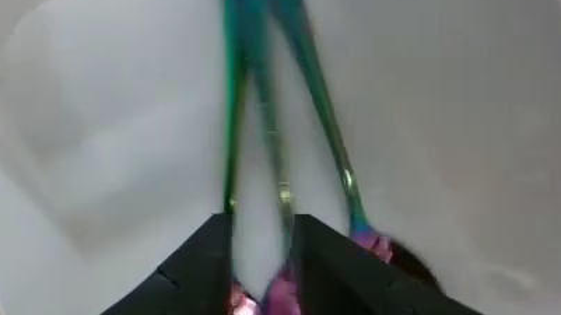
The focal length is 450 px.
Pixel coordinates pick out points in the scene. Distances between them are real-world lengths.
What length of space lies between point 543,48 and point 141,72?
0.149 metres

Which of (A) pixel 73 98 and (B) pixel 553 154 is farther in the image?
(B) pixel 553 154

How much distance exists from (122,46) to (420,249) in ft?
0.421

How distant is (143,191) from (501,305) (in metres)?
0.132

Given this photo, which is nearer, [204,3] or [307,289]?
[307,289]

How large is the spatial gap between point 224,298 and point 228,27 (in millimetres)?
118

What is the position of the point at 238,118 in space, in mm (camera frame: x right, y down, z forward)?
(-16, -14, 166)

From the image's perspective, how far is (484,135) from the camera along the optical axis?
17.4 centimetres

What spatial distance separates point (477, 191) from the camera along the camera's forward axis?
0.563ft

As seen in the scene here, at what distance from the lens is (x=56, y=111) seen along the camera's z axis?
0.145 meters

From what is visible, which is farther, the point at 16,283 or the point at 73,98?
the point at 73,98

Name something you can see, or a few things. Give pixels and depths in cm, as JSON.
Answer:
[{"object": "iridescent spoon", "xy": [266, 93], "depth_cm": 16.8}]

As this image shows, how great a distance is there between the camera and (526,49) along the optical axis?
0.179m

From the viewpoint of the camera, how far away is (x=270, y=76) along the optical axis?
0.556 ft

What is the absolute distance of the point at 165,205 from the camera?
15.7cm

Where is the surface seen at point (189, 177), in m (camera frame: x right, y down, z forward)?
(-0.033, 0.007, 0.158)

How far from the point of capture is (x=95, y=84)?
0.151 meters

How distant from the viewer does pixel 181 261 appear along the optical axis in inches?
3.00
